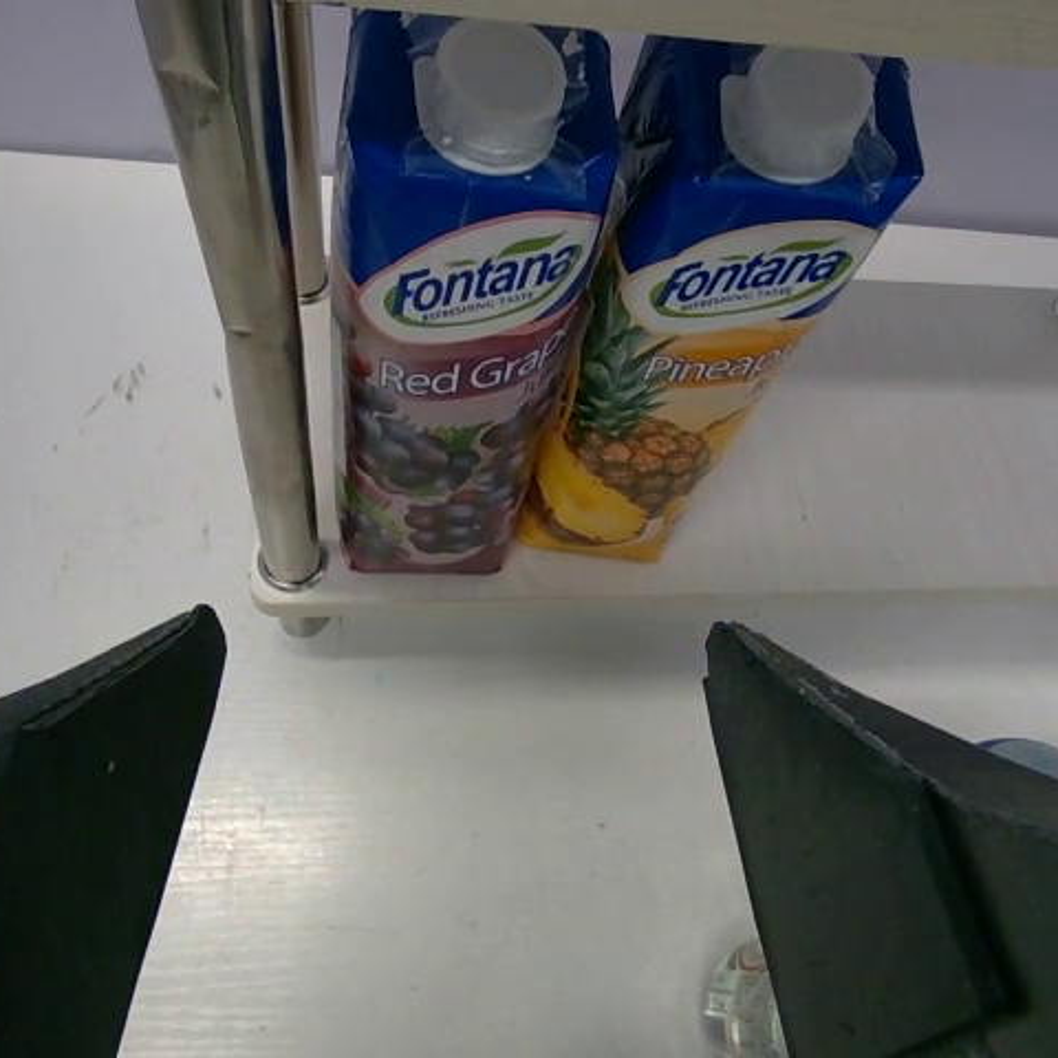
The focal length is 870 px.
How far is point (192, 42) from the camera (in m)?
0.154
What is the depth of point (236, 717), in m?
0.414
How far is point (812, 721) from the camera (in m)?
0.101
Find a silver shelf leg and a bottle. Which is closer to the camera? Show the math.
Silver shelf leg: pixel (212, 49), depth ≈ 15.6 cm
Bottle: pixel (481, 142), depth ≈ 19.1 cm
Compare the depths: 15.6 < 19.1
Answer: silver shelf leg
